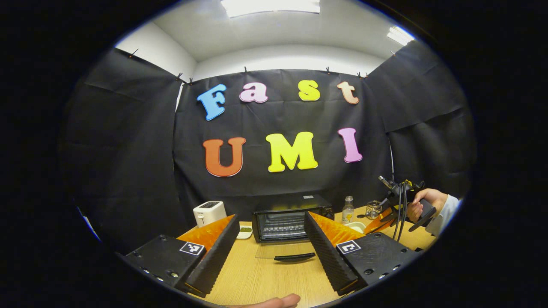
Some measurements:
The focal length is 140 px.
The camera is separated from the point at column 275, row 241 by 482mm.
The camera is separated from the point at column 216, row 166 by 889mm.
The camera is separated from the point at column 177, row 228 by 666mm.
